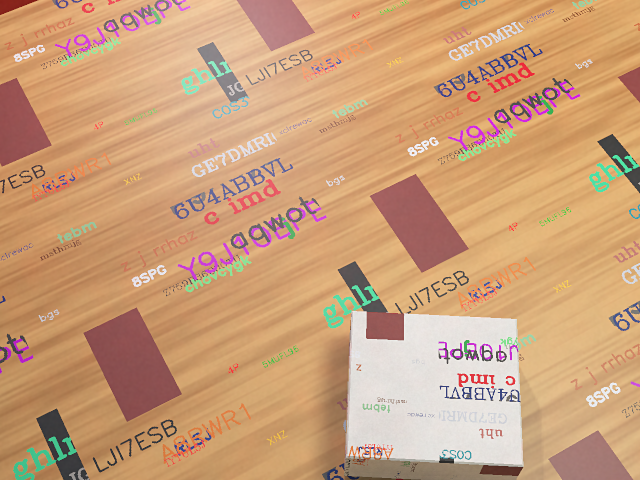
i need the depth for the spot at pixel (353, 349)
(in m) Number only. 0.501
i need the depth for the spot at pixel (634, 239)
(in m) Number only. 0.566
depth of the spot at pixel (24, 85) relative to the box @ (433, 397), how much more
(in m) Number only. 0.122
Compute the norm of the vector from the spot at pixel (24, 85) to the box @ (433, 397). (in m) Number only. 0.303
